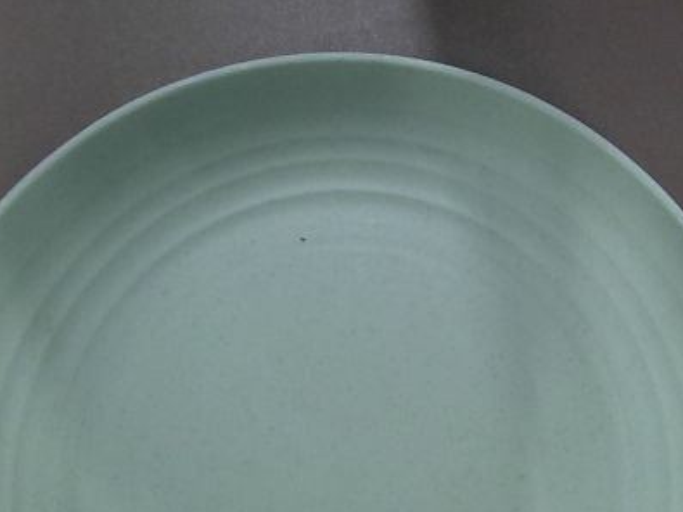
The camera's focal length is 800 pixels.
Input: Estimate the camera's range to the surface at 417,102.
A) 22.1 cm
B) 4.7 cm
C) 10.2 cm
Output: A
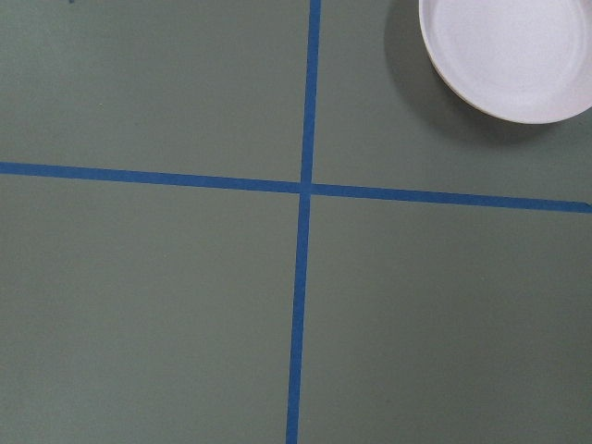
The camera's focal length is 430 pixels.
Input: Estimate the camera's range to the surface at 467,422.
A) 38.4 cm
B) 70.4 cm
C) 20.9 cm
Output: A
